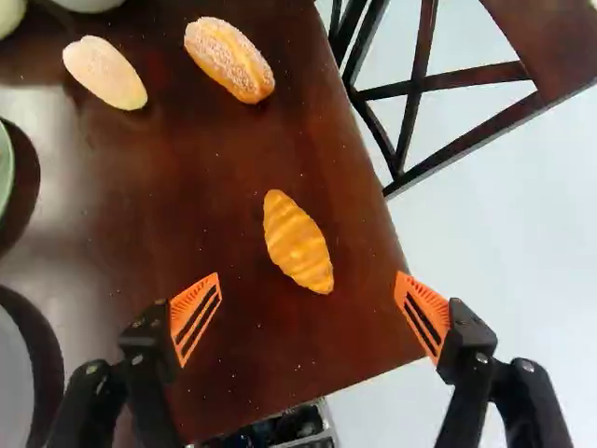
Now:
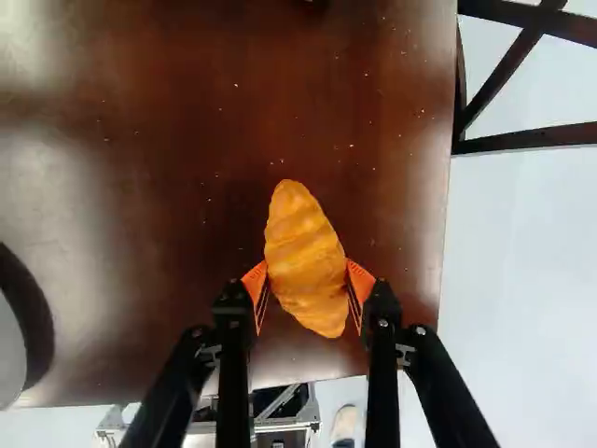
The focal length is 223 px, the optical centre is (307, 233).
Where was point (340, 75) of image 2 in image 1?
[284, 136]
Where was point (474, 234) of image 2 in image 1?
[467, 261]
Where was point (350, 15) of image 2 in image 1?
[282, 106]
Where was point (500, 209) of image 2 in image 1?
[479, 233]
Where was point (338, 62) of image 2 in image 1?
[281, 130]
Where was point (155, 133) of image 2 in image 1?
[164, 192]
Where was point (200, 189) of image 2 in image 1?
[197, 223]
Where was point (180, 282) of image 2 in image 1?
hidden
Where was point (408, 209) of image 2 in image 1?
[357, 209]
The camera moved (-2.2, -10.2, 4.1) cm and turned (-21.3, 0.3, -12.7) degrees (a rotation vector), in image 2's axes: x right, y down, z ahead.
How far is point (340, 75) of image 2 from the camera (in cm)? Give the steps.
Match in image 1: (284, 136)
Lens distortion: small
Corrected for the turn = (284, 136) rotated by (21.3, -0.3, 12.7) degrees = (315, 8)
Parallax in y = 8 − 75 = -67 px
Pixels from centre = 8 − 233 = -225 px
Depth = (focal length × move down − pixels from centre × move ahead) / parallax = (223 × (-10.2) − (-225) × 4.1) / (-67) = (-2274.6 − (-922.5)) / (-67) = -1352.1 / (-67) = 20.2 cm
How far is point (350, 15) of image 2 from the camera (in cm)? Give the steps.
Match in image 1: (282, 106)
Lens distortion: small
Corrected for the turn = (282, 106) rotated by (21.3, -0.3, 12.7) degrees = (322, -46)
Parallax in y = -46 − 15 = -61 px
Pixels from centre = -46 − 233 = -279 px
Depth = (focal length × move down − pixels from centre × move ahead) / parallax = (223 × (-10.2) − (-279) × 4.1) / (-61) = (-2274.6 − (-1143.9)) / (-61) = -1130.7 / (-61) = 18.5 cm
